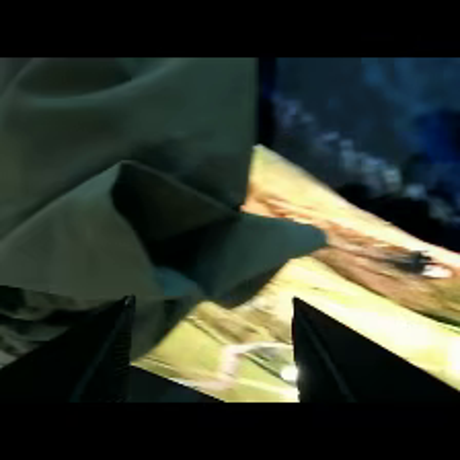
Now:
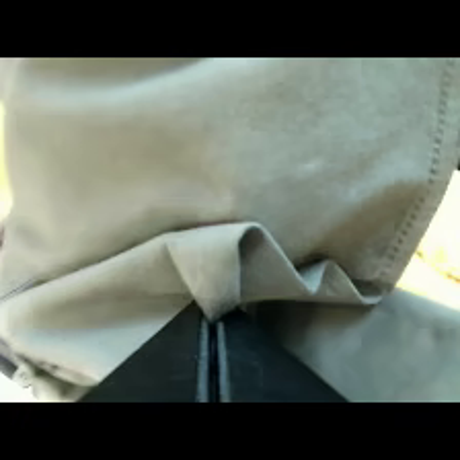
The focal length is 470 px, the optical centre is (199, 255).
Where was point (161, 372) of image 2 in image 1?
on the gripper
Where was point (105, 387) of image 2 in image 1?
on the gripper
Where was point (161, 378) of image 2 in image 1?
on the gripper
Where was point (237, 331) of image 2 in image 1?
on the gripper
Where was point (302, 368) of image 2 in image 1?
on the gripper
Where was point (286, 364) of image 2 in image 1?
on the gripper
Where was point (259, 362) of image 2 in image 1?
on the gripper
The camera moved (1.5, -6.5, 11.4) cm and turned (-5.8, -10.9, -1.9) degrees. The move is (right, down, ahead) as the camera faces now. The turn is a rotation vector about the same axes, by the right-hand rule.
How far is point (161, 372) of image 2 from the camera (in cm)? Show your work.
Match in image 1: it moves with the camera, so can't triangulate
Depth by eye ≈ 10.8 cm
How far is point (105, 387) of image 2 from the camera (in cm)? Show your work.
Match in image 1: it moves with the camera, so can't triangulate
Depth by eye ≈ 10.2 cm
